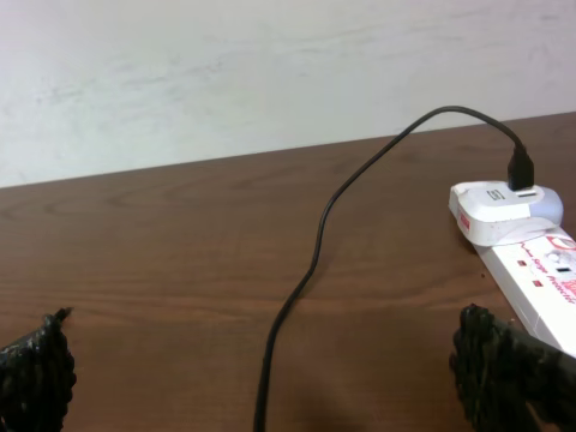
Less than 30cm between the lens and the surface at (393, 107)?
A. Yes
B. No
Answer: B
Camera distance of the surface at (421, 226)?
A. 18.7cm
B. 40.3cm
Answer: B
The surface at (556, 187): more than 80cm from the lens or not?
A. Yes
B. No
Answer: B
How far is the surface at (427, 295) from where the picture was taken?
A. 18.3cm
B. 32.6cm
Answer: B
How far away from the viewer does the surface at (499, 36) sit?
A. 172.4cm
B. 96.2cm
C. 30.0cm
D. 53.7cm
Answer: D
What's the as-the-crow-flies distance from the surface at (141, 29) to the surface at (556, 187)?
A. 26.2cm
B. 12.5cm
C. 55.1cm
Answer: C
